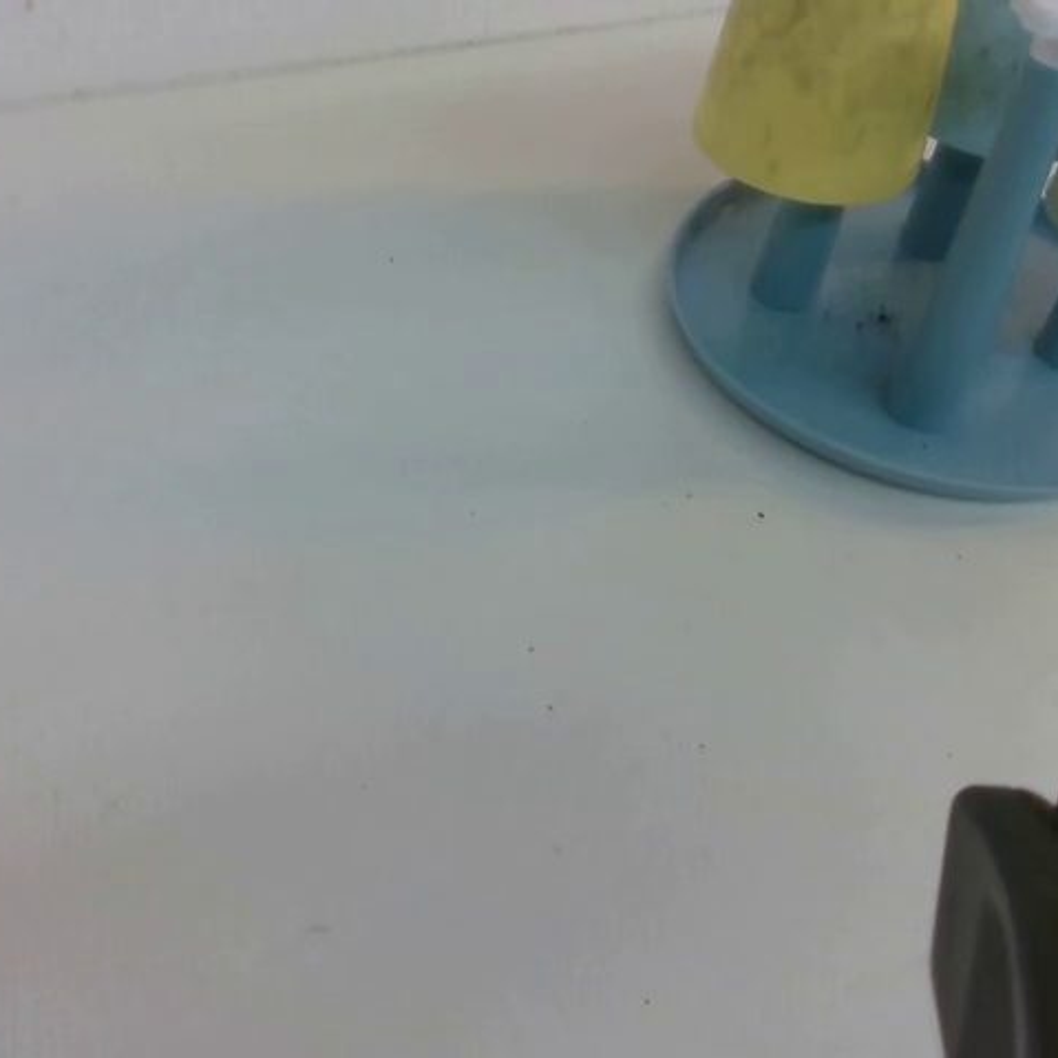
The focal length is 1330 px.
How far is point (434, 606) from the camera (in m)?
0.377
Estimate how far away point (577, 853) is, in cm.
32.7
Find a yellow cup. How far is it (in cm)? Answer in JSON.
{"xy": [816, 109], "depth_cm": 40.2}
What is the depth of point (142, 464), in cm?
40.6
